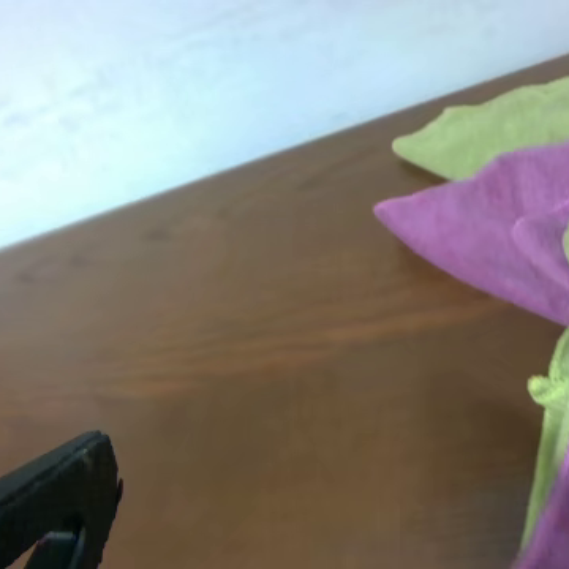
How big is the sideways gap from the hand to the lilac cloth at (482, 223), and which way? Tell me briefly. From here, 82 mm right.
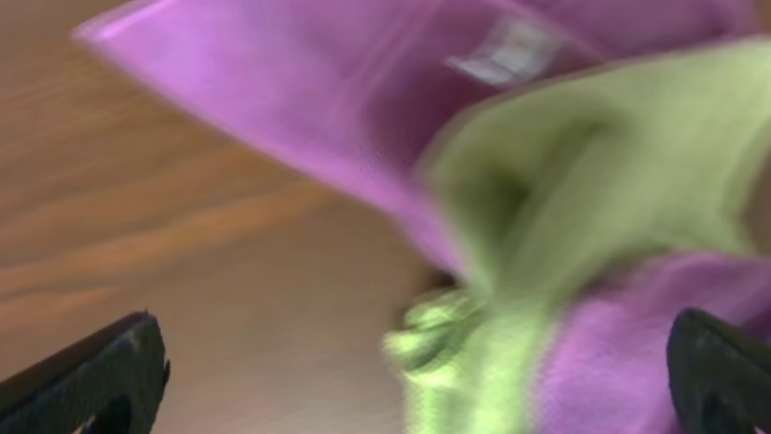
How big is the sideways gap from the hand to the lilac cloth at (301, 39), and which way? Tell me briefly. From here, 47 mm left.
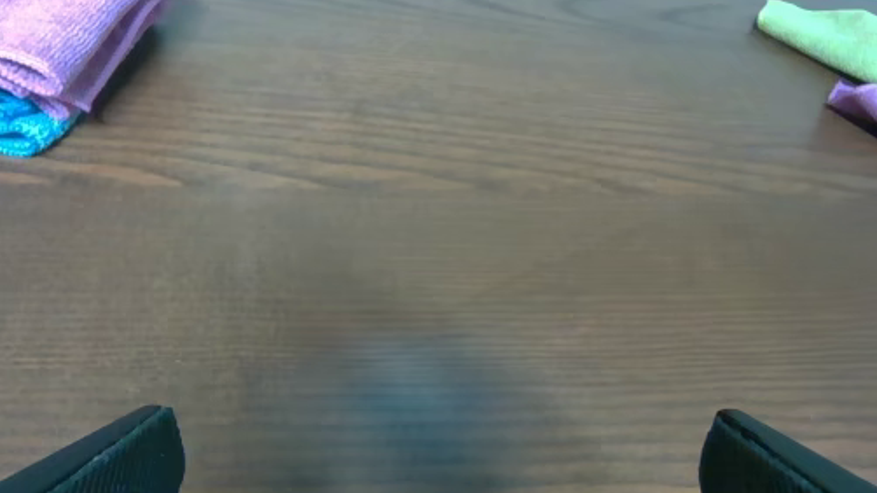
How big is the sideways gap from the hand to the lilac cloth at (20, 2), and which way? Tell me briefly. From here, 210 mm left.
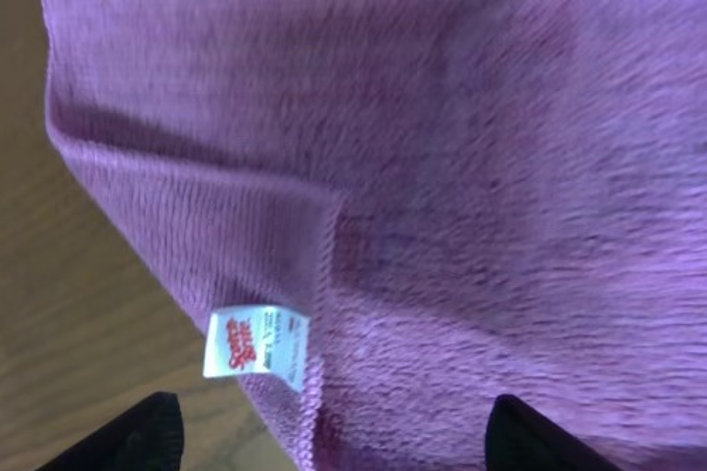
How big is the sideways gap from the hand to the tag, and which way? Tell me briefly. From here, 20 mm left.
